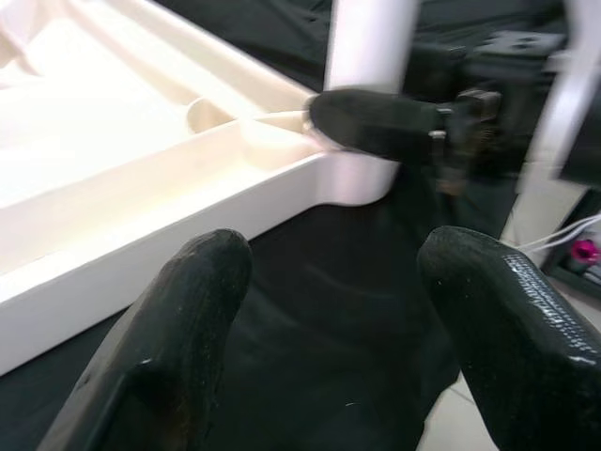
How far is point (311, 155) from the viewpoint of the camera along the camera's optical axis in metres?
0.179

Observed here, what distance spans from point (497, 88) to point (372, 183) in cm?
7.2

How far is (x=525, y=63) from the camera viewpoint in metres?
0.132

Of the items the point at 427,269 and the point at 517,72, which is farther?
the point at 517,72

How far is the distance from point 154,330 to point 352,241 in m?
0.143

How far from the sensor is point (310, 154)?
18.2cm

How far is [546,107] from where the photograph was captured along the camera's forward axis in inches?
4.94

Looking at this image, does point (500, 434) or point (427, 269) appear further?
point (427, 269)

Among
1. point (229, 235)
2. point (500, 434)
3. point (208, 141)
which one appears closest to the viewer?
point (500, 434)

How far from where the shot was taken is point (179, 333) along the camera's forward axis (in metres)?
0.061

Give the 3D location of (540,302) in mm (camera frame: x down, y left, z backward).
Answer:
(13, -37, -61)

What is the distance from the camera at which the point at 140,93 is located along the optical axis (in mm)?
251

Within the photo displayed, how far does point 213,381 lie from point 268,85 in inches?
7.36

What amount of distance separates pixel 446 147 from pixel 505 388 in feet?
0.308

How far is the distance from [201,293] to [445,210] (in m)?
0.178

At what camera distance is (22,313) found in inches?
4.78

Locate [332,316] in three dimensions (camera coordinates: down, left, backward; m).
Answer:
(0.040, -0.011, -0.161)

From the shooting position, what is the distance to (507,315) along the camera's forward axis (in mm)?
63

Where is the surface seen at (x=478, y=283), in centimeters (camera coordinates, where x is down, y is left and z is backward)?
(1.2, -3.3, -7.2)

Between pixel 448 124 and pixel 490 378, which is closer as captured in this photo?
pixel 490 378

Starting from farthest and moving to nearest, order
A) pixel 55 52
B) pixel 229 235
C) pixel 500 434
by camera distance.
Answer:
pixel 55 52 → pixel 229 235 → pixel 500 434

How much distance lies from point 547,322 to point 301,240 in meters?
0.139

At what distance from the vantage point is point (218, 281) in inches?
2.90
